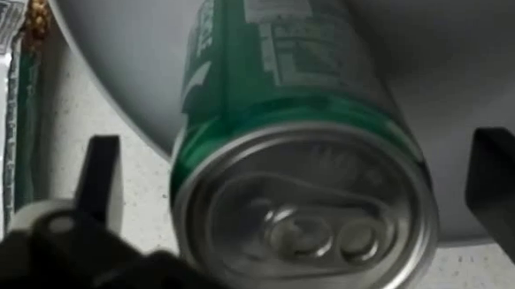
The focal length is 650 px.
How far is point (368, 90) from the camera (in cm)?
13.7
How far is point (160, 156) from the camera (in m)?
0.252
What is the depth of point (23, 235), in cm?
11.7
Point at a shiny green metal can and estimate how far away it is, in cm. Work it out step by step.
Location: (303, 205)
Opposite edges: (175, 145), (405, 127)
Apparent size = √((405 - 175)² + (145 - 127)²) = 231 px
Physical size ≈ 4.7 cm
Distance from the camera = focal length × physical size / apparent size = 650 × 4.7 / 231 = 13.2 cm
